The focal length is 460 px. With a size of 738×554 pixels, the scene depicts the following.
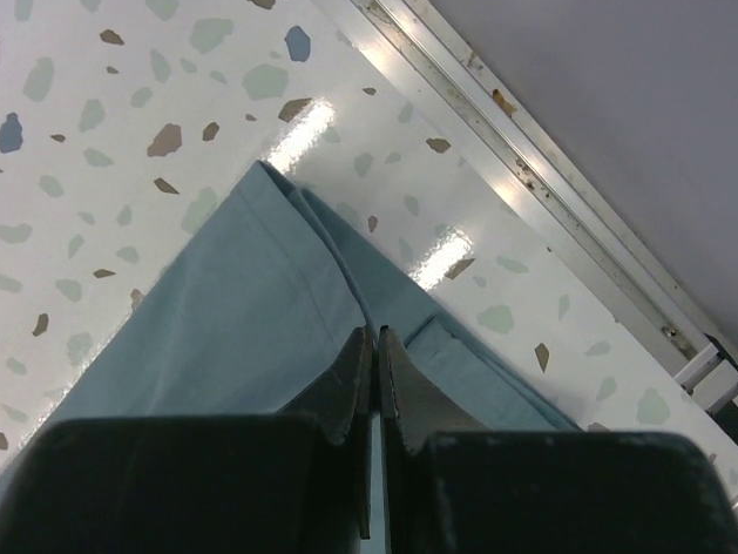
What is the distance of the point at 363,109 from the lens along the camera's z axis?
0.767ft

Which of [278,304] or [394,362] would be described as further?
[278,304]

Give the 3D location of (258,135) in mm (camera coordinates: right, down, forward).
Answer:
(-55, -71, 233)

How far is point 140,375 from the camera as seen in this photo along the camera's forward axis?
0.250 meters

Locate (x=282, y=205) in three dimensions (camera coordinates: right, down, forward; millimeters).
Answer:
(-44, -36, 236)

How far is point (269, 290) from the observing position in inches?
9.62

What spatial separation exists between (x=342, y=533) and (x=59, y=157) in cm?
24.4

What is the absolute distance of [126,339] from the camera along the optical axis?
24.8cm

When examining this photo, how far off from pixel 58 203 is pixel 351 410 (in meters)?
0.225

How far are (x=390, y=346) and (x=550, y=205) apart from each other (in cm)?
19.5

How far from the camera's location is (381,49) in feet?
0.800

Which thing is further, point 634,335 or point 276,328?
point 634,335

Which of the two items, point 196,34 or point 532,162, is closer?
point 196,34

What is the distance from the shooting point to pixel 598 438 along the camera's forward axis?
32mm

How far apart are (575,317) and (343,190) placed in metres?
0.153

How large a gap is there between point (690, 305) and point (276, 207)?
0.263 metres

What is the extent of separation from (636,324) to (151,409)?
0.965 feet

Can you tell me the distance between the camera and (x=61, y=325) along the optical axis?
248 millimetres

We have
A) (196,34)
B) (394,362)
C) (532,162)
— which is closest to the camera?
(394,362)

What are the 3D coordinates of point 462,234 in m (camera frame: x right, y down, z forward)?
(0.051, -0.023, 0.251)

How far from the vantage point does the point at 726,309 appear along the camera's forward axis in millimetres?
273

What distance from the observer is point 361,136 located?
0.237 metres

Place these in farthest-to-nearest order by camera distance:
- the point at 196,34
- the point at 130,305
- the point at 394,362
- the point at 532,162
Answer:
the point at 532,162 → the point at 130,305 → the point at 196,34 → the point at 394,362
